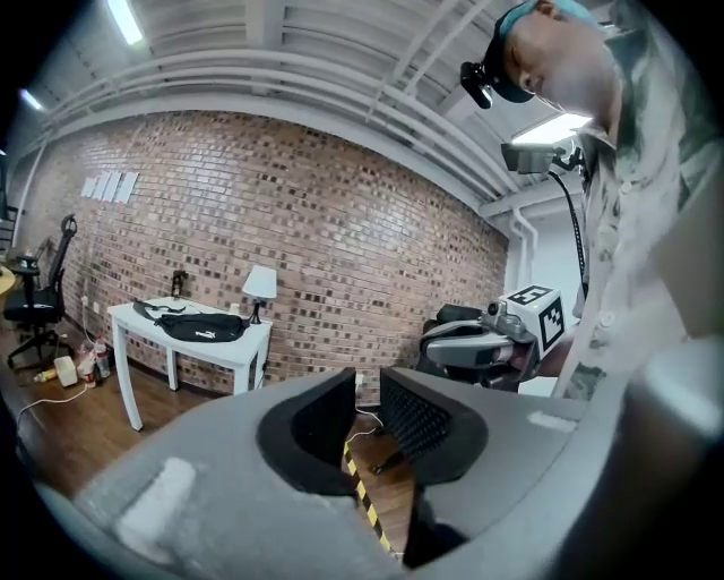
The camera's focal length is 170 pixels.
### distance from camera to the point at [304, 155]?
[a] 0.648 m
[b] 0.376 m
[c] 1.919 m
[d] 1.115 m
[d] 1.115 m

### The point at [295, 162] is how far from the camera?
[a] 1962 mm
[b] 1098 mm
[b] 1098 mm

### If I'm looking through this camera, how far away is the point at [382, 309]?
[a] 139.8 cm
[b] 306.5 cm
[a] 139.8 cm

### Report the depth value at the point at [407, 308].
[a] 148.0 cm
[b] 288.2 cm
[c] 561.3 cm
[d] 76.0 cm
[a] 148.0 cm

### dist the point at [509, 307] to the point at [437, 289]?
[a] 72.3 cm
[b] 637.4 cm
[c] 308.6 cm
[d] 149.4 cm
[d] 149.4 cm

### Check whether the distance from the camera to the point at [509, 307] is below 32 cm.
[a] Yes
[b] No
[a] Yes

